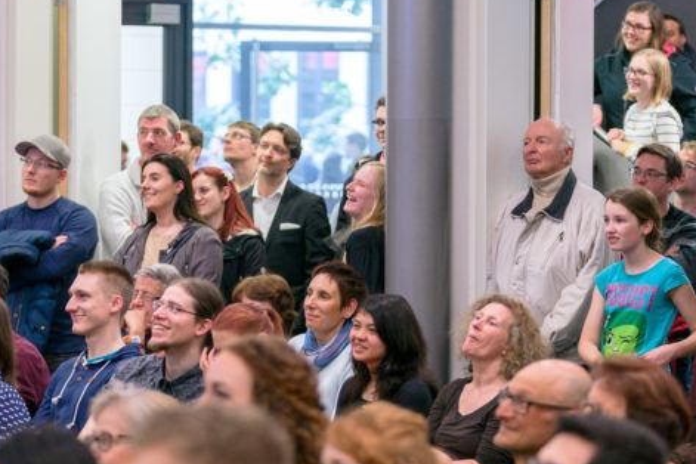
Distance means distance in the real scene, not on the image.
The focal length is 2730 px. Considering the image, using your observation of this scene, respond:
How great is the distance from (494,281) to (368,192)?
0.97 m

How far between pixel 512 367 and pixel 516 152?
2.24 metres

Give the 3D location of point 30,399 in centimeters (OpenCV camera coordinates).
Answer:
(-109, 58, 934)

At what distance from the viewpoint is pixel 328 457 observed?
5456mm

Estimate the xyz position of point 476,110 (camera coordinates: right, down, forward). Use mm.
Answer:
(496, -471, 10528)

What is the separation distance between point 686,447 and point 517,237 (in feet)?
8.05

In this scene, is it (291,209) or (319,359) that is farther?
(291,209)

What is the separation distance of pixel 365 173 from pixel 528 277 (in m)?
1.21

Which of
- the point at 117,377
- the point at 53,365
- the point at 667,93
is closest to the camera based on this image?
the point at 117,377

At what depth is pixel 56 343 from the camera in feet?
35.4

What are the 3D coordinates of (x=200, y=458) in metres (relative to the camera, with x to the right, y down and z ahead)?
(-0.21, 0.33, 3.95)

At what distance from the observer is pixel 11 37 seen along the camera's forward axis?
38.7ft

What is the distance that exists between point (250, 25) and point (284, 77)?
524mm

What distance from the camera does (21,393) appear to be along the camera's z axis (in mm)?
9303

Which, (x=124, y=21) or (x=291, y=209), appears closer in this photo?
(x=291, y=209)

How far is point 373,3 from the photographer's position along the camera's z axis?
22430 millimetres

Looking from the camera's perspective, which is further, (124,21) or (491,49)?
(124,21)

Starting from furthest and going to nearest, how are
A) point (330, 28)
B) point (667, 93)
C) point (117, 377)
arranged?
point (330, 28) → point (667, 93) → point (117, 377)

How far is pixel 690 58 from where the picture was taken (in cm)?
1536

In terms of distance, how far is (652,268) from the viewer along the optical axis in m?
9.29

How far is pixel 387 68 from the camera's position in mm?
10563

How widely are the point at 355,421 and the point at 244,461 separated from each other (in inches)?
58.5

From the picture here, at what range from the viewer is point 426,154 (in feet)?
34.1
